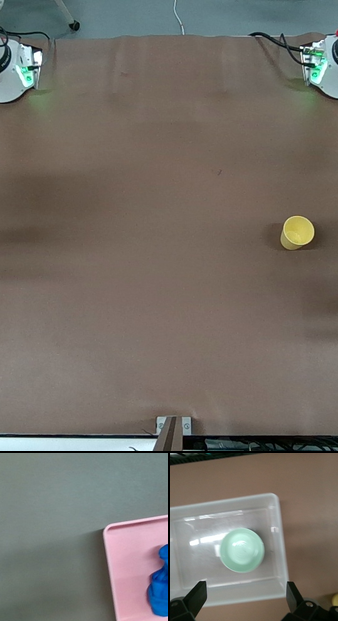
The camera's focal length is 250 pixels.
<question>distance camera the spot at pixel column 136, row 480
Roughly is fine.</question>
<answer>463 millimeters</answer>
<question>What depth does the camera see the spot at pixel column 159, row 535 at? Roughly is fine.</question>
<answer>473 millimeters</answer>
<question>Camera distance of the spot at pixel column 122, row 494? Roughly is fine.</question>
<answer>464 millimeters</answer>
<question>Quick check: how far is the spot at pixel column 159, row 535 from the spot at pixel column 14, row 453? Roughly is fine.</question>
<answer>306 millimeters</answer>
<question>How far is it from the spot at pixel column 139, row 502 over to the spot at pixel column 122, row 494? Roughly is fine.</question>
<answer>34 millimeters</answer>
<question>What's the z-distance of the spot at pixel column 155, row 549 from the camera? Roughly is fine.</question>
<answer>475 millimeters</answer>
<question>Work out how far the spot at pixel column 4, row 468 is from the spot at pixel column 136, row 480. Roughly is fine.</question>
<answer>239 millimeters</answer>
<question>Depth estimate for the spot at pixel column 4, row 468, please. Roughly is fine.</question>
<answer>455 millimeters</answer>
